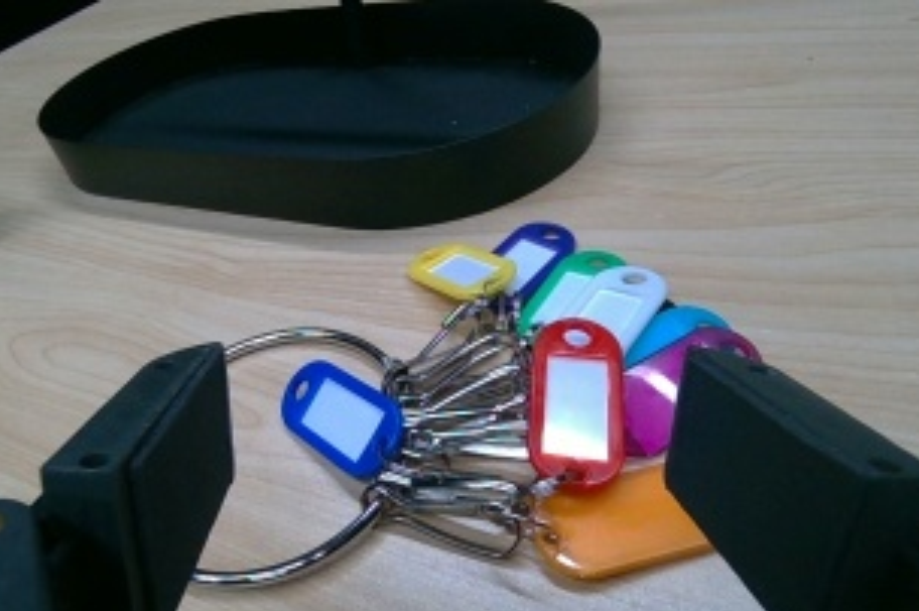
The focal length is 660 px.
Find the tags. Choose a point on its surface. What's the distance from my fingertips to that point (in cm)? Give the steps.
Where the fingertips would meet: at (446, 413), depth ≈ 11.2 cm
Tags: at (542, 376), depth ≈ 15.5 cm
Forward = object depth - fingertip depth = 15.5 - 11.2 = 4.3 cm
Right of the fingertips ≈ 2.6 cm
Down from the fingertips ≈ -0.6 cm
Total distance = sqrt(forward^2 + right^2 + down^2) = sqrt(4.3^2 + 2.6^2 + (-0.6)^2) = 5.1 cm
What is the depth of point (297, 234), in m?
0.26
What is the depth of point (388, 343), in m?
0.20
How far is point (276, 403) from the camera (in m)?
0.19
